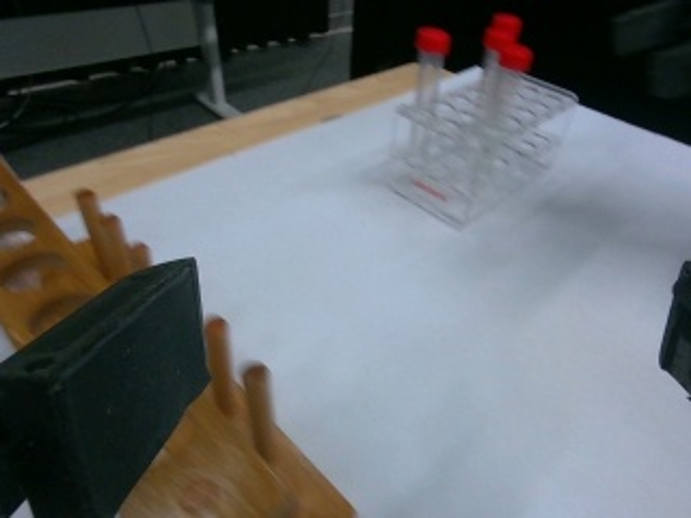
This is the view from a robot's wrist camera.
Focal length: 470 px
The surface at [262, 37] sits 2.370 m from the camera.
The z-distance from the camera to the wooden rack seen at [48, 279] is 0.188 m.
Looking through the camera, the surface at [22, 242] is about 0.204 m away.
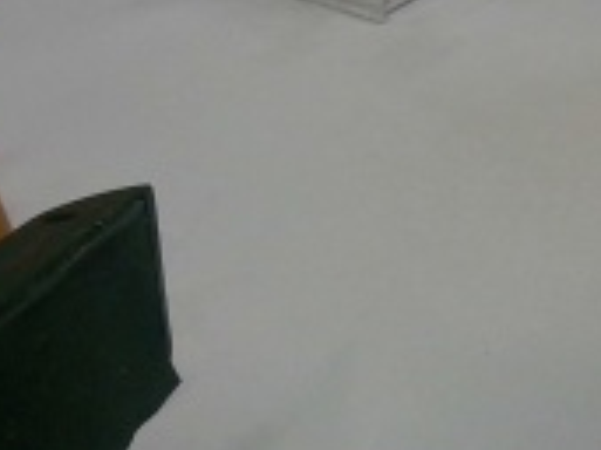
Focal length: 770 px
The surface at [15, 75] sits 0.376 m from the camera.
The z-distance from the camera to the surface at [209, 342] is 0.230 m.
Looking through the camera, the surface at [339, 65] is about 0.353 m away.
